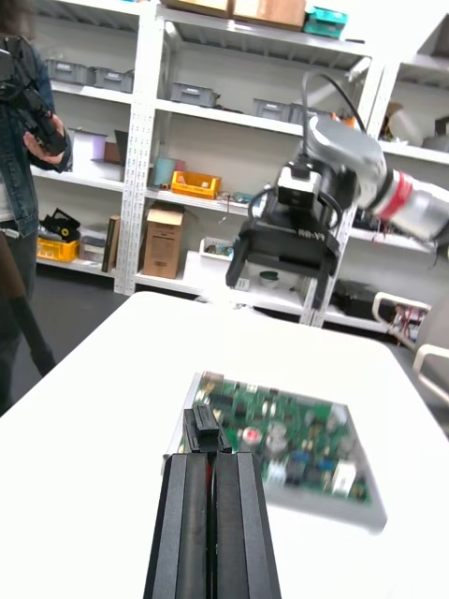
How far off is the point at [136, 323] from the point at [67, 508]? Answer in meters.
approximately 0.53 m
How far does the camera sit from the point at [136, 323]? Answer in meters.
approximately 0.91 m
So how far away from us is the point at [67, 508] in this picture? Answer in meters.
approximately 0.42 m
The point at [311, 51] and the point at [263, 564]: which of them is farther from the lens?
the point at [311, 51]
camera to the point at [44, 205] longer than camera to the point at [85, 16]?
yes
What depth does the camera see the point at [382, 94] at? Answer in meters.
approximately 2.20 m
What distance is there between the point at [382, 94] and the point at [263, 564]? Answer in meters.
approximately 2.66 m
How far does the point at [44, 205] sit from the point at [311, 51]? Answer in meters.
approximately 2.27 m
